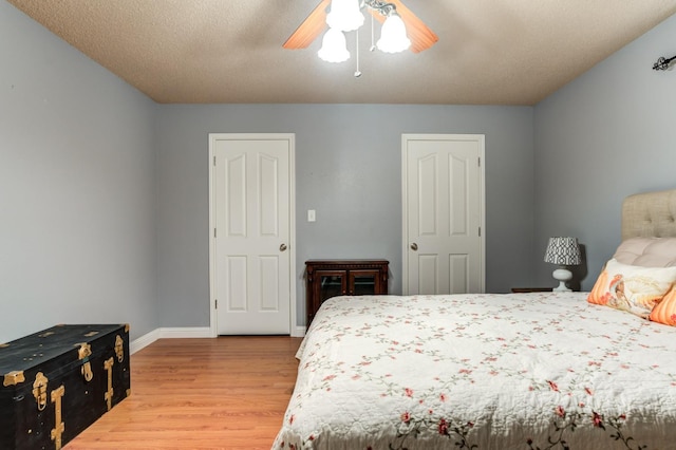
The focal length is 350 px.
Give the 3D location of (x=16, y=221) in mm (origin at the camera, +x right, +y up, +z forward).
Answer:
(-1829, 21, 2000)

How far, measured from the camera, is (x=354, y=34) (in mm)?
2287

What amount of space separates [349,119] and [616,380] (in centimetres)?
308

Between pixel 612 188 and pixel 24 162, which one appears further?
pixel 612 188

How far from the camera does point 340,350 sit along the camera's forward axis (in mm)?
1315

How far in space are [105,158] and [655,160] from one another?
3.92 meters

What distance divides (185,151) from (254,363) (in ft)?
7.25

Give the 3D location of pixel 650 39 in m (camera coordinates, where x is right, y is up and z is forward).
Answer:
(2.02, 1.20, 2.27)

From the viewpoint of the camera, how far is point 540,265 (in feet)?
11.7

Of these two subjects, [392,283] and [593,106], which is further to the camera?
[392,283]

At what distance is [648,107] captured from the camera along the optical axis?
2.30 metres

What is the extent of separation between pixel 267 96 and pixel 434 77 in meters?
1.54

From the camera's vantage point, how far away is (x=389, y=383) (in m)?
1.03

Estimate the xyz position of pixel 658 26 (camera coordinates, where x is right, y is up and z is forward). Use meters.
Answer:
(2.02, 1.25, 2.21)

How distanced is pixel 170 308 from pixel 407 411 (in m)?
3.29

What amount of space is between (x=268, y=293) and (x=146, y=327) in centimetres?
118

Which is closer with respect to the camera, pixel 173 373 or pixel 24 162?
pixel 24 162

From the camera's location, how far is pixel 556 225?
3332 millimetres

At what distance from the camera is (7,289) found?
1.95 metres

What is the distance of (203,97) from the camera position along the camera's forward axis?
340cm

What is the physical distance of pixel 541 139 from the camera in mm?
3553

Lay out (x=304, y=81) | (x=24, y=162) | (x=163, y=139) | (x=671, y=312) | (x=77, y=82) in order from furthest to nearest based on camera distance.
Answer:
1. (x=163, y=139)
2. (x=304, y=81)
3. (x=77, y=82)
4. (x=24, y=162)
5. (x=671, y=312)

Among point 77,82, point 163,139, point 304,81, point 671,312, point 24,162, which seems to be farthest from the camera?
point 163,139
